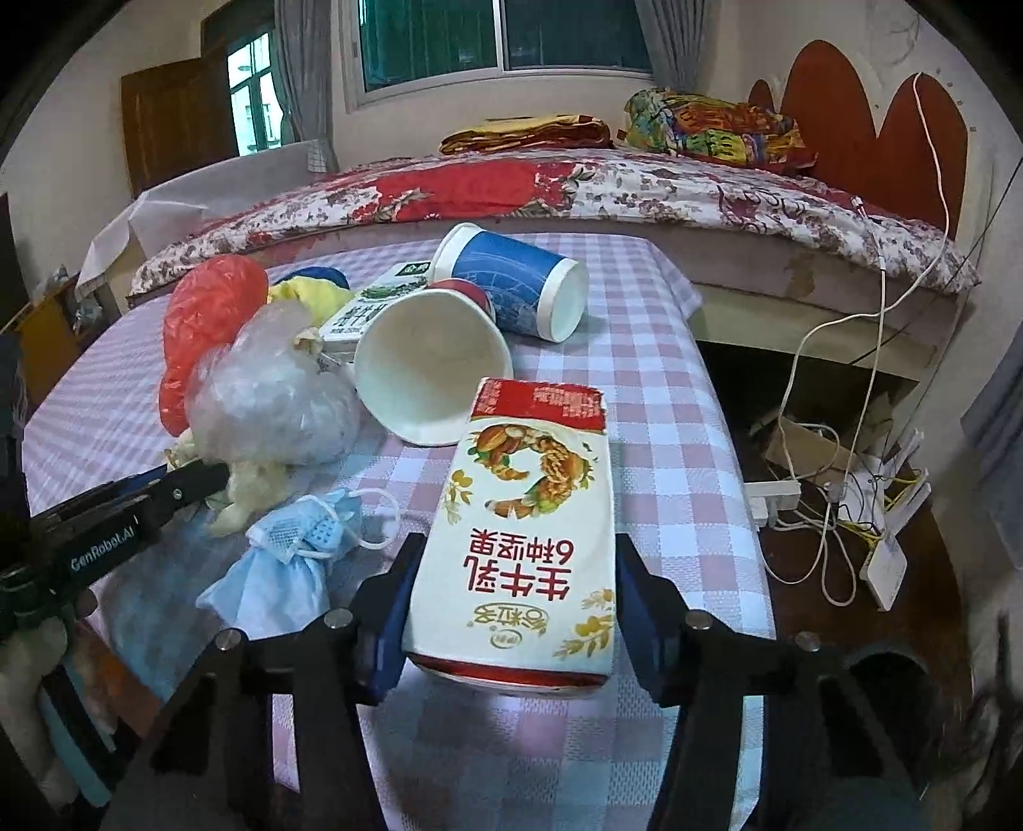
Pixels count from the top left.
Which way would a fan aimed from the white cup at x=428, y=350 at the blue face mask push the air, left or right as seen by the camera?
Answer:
left
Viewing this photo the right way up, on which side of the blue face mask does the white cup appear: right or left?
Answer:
right
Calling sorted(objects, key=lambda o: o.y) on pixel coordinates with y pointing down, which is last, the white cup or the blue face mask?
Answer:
the blue face mask
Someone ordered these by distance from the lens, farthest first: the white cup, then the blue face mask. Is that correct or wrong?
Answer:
correct
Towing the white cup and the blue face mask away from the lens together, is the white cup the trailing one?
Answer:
no
